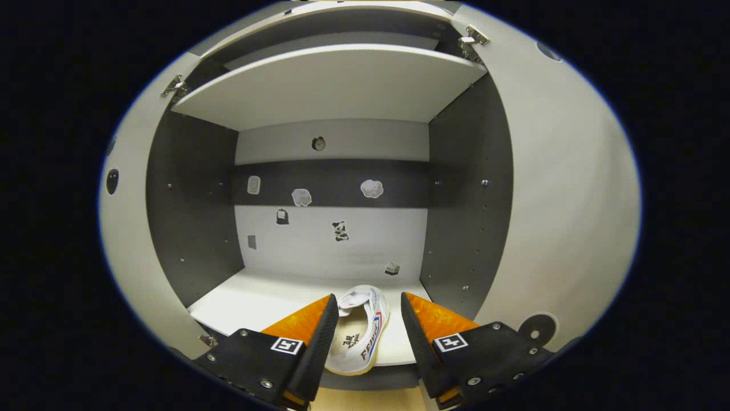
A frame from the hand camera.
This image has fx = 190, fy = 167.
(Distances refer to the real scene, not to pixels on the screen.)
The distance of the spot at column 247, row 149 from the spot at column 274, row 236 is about 0.28 m.
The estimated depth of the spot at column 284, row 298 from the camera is 0.35 m.
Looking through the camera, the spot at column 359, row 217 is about 0.43 m away.
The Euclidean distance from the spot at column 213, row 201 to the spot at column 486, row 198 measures 0.53 m.
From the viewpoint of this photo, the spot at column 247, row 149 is 0.39 m away.
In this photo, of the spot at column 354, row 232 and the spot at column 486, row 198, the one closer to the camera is the spot at column 486, row 198.
